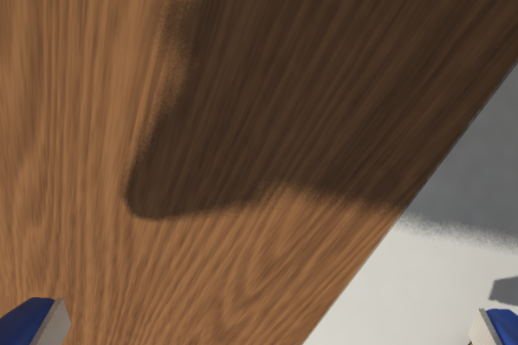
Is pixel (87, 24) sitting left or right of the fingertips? Left.
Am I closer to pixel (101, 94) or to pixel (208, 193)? Pixel (208, 193).
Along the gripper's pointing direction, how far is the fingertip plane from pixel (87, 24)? 12mm.
